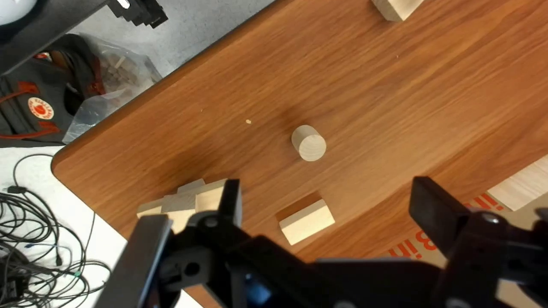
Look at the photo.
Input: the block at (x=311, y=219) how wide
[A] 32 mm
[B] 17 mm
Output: [A] 32 mm
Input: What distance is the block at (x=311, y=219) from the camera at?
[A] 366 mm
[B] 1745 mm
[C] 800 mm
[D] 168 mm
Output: [A] 366 mm
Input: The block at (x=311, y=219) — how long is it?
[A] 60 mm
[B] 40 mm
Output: [A] 60 mm
